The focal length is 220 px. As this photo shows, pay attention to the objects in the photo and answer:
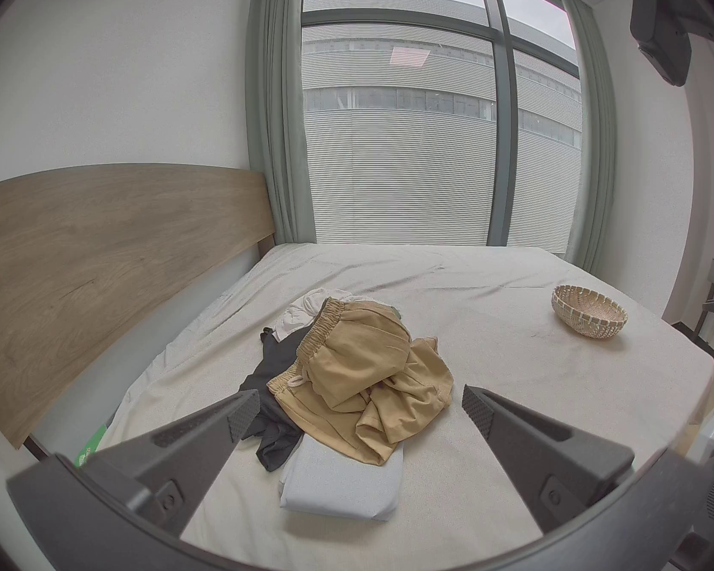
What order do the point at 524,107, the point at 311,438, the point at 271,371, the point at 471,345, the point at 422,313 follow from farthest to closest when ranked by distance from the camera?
1. the point at 524,107
2. the point at 422,313
3. the point at 471,345
4. the point at 271,371
5. the point at 311,438

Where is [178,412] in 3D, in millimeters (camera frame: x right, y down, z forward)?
(-336, 242, 310)

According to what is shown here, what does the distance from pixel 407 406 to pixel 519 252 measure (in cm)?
145.8

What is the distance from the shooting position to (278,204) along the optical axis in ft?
4.277

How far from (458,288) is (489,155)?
1211mm

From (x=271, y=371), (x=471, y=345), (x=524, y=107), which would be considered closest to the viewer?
(x=271, y=371)

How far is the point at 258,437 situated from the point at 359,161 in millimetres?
1490

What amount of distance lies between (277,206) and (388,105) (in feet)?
3.227

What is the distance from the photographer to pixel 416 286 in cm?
81.4

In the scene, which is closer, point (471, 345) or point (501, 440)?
point (501, 440)

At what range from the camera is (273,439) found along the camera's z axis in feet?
0.893

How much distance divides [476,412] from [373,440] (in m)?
0.266

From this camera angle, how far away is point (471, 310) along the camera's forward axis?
650 millimetres

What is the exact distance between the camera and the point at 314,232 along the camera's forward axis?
142.7cm

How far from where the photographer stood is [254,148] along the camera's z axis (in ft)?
3.750

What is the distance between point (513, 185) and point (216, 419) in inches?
71.19

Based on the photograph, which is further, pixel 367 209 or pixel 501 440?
pixel 367 209

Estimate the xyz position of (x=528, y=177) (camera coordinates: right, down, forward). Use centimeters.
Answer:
(123.5, -77.4, 123.6)

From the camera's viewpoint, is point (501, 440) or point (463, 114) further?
point (463, 114)

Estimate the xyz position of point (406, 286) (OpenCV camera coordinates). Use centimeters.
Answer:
(18.5, 0.4, 81.5)

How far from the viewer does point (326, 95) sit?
1.153 m

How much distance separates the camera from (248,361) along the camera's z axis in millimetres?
461

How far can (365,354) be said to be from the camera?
1.066ft
